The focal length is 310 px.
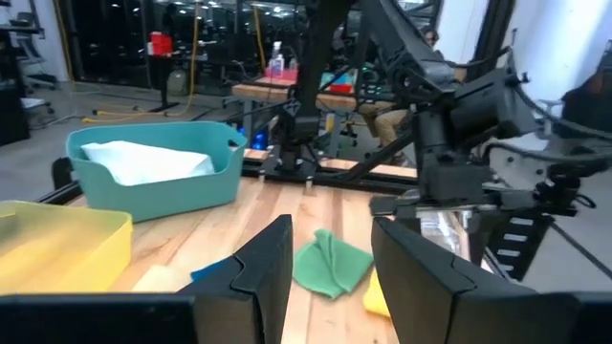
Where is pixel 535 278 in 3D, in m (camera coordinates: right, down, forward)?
(1.387, 0.633, 1.872)

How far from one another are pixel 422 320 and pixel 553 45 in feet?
15.377

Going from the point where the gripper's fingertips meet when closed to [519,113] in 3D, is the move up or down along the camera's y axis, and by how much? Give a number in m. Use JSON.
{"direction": "up", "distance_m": 0.084}

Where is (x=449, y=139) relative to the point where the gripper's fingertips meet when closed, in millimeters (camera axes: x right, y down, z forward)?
(163, -62, 266)

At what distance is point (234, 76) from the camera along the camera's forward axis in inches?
175.37

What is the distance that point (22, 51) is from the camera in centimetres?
407.3

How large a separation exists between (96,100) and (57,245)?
189.41 inches

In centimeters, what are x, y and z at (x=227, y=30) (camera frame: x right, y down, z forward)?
(-110.2, -197.6, 420.2)

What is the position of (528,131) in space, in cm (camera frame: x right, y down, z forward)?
(23.1, -4.6, 32.1)

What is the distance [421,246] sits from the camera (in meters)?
0.079

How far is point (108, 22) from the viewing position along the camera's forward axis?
442.3cm

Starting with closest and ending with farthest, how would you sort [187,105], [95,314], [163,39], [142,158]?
[95,314] < [142,158] < [163,39] < [187,105]

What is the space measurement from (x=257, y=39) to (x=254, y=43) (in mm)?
66

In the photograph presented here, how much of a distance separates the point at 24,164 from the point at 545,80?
5.341 m

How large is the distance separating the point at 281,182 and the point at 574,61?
13.919 feet

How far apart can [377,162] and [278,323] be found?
628 millimetres

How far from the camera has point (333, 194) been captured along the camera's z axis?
2.214ft

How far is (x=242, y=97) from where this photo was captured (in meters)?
1.981

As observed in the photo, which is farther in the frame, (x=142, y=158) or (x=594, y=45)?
(x=594, y=45)

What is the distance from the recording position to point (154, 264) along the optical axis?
16.63 inches

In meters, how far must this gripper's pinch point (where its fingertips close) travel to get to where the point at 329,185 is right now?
0.599

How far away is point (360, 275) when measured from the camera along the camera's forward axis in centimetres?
42.1

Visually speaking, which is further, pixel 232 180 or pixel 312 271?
pixel 232 180

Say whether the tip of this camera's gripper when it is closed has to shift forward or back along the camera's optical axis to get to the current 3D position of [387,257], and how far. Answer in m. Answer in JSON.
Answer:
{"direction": "back", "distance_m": 0.020}

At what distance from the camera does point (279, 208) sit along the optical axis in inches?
23.44

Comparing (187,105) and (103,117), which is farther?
(187,105)

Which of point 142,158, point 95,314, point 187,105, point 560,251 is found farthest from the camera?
point 187,105
